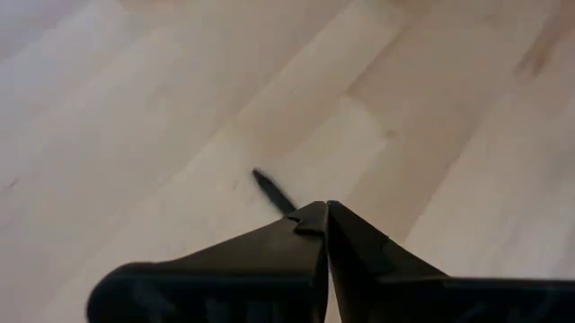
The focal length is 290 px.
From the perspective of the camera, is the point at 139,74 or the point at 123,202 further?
the point at 139,74

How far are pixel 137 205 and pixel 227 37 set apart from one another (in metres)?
0.143

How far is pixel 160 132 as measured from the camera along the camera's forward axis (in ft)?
0.652

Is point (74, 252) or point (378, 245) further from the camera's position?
point (74, 252)

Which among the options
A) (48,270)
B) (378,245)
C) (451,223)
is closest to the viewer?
(378,245)

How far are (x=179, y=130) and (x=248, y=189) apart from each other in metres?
0.064

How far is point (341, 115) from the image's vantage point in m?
0.221

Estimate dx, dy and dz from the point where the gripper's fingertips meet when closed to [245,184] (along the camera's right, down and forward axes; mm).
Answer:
(-40, -6, 86)

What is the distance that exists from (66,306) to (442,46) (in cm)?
33.3

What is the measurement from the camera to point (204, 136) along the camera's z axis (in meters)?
0.202

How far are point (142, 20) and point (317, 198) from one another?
0.192 metres

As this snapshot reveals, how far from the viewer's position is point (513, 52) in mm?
265

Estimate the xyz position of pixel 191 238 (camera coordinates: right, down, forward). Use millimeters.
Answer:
(-61, 46, 181)

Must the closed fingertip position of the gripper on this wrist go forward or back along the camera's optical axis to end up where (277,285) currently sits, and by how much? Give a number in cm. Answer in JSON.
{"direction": "back", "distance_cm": 7.5}

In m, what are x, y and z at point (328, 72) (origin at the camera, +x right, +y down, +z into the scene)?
(0.030, -0.074, 0.232)

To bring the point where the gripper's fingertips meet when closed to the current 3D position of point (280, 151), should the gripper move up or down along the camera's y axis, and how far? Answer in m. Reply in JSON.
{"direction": "up", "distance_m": 0.028}

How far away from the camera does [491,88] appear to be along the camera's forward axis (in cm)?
24.9

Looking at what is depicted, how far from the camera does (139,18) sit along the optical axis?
0.737 feet

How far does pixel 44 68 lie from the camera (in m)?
0.202

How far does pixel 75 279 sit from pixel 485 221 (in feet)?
0.887

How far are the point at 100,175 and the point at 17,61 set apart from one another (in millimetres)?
105

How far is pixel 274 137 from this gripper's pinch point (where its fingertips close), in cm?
10.8

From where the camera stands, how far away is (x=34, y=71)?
0.200 metres

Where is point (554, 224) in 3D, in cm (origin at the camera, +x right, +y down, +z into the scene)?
(19.9, 4.5, 21.7)

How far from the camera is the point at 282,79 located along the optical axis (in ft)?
0.735

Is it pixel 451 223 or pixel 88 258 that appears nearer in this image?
pixel 88 258

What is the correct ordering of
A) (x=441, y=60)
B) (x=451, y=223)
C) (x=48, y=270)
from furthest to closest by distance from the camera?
(x=441, y=60), (x=451, y=223), (x=48, y=270)
